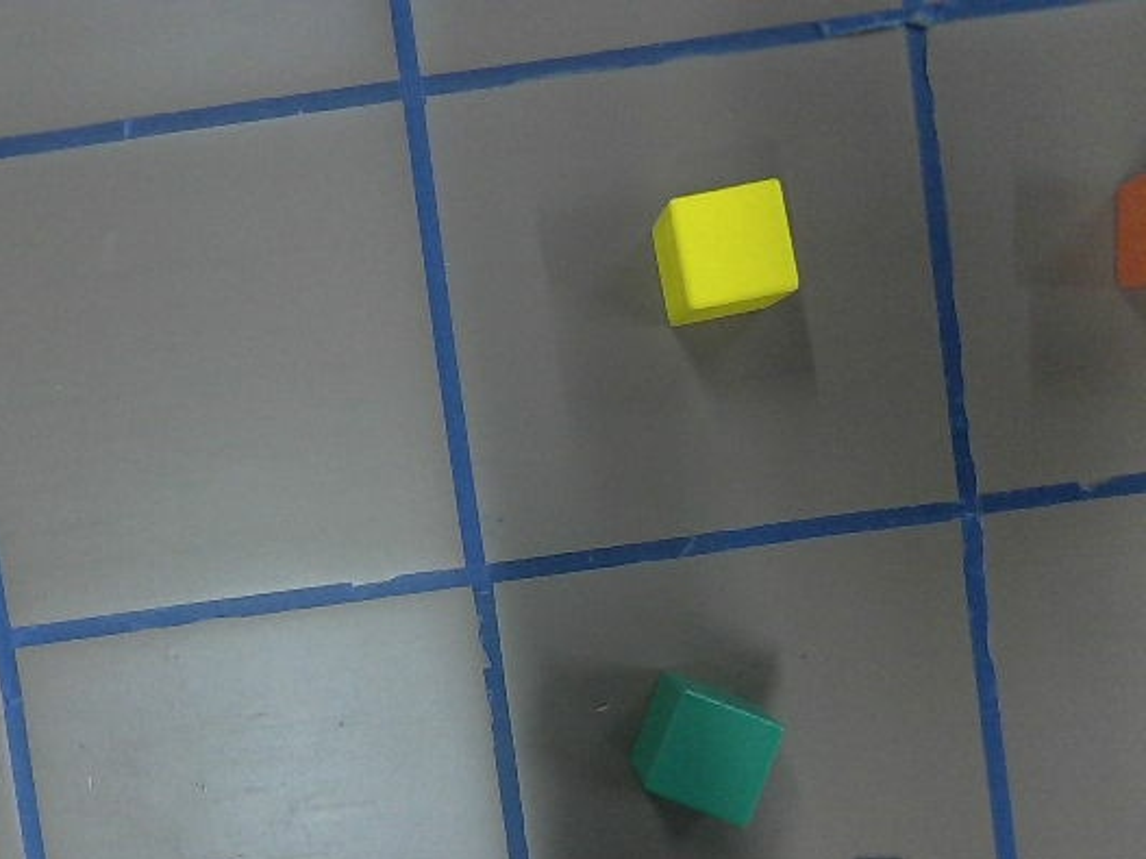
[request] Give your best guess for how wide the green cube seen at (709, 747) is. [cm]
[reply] 6.2 centimeters
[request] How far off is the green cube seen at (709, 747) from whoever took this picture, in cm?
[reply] 44.5 centimeters
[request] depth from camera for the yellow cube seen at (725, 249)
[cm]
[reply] 43.8 centimeters
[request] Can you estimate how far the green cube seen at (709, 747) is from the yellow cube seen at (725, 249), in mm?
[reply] 218 millimeters
